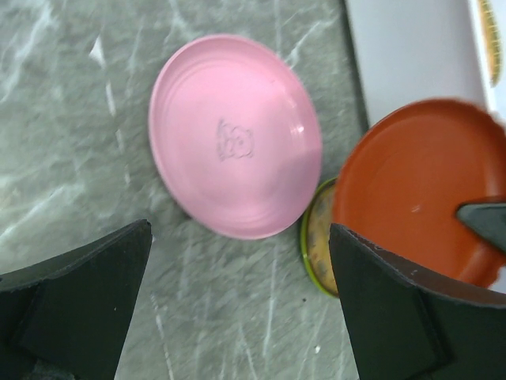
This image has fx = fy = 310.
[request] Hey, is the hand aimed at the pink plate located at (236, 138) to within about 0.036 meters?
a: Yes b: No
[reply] b
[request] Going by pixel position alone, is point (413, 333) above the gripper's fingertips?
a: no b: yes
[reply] a
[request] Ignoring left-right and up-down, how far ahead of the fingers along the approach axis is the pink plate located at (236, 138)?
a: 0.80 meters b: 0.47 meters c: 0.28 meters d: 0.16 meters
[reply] d
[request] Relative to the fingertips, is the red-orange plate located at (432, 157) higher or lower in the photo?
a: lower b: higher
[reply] b
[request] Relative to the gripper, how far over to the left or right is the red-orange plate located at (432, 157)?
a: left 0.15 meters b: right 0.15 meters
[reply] b
